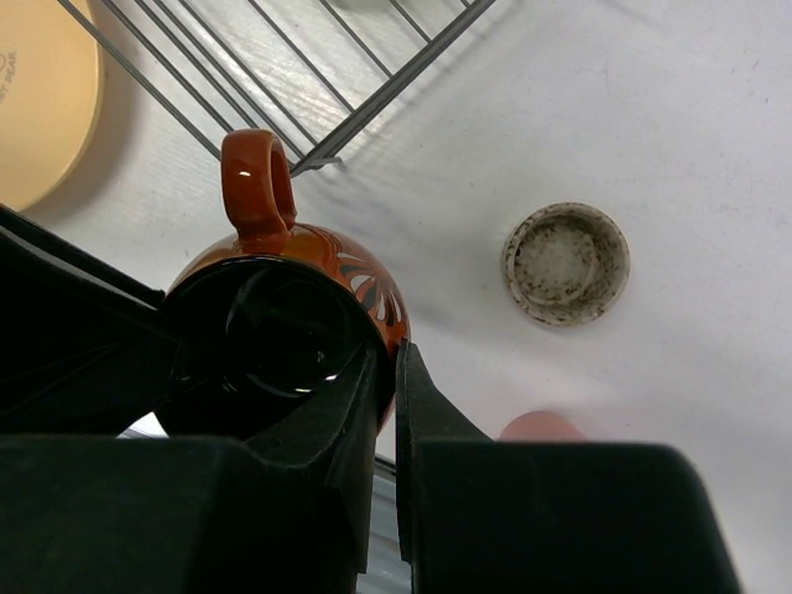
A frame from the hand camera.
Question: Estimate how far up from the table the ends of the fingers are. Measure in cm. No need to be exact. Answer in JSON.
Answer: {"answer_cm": 18}

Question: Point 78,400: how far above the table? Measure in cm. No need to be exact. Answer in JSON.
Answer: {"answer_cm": 22}

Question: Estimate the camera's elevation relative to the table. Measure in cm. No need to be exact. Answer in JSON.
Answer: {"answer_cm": 32}

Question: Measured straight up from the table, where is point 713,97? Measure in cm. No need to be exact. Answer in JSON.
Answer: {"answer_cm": 0}

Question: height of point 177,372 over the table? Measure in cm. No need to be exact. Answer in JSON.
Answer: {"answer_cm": 19}

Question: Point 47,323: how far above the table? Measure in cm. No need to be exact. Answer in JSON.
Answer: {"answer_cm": 23}

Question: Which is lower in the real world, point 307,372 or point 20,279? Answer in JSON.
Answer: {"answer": "point 307,372"}

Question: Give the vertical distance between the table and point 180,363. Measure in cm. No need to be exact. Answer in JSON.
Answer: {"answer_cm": 19}

